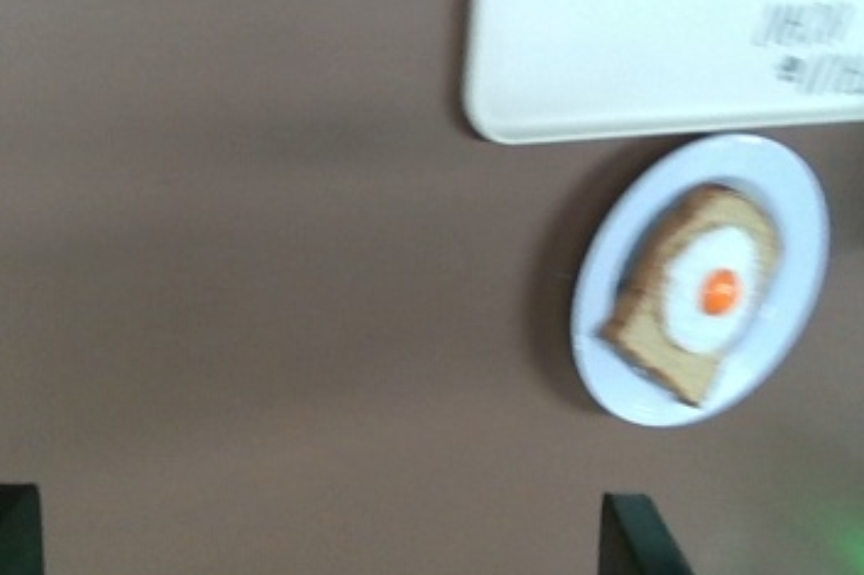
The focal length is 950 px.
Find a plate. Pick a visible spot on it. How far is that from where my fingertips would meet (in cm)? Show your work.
Where the fingertips would meet: pixel (322, 540), depth ≈ 16.4 cm
Plate: pixel (791, 319), depth ≈ 71.5 cm
Forward = object depth − fingertip depth = 71.5 − 16.4 = 55.1 cm
Right of the fingertips ≈ 32.0 cm
Down from the fingertips ≈ 4.2 cm
Straight-line distance = √(forward² + right² + down²) = √(55.1² + 32.0² + 4.2²) = 63.9 cm
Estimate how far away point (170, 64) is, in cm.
49.4
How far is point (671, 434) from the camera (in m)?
0.739
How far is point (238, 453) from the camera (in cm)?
58.0
